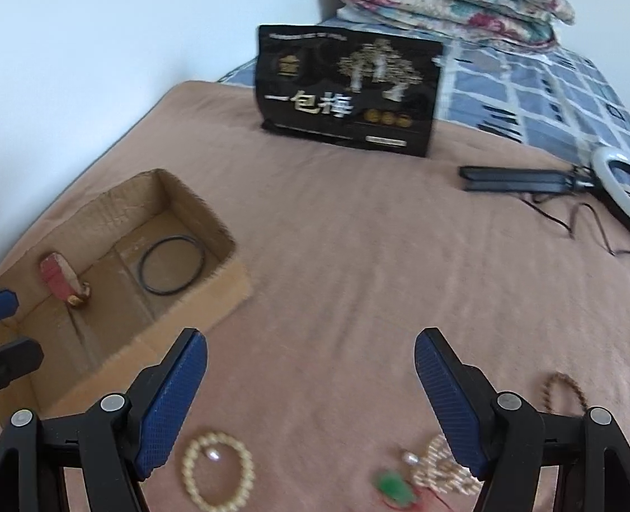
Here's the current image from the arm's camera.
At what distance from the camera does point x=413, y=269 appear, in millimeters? 310 millimeters
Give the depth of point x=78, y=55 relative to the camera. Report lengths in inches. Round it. 14 inches
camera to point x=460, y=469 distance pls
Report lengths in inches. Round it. 8 inches
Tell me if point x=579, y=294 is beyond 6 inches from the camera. Yes
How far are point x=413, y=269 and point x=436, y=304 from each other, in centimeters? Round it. 4 centimeters
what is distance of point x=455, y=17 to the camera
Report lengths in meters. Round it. 0.75 meters
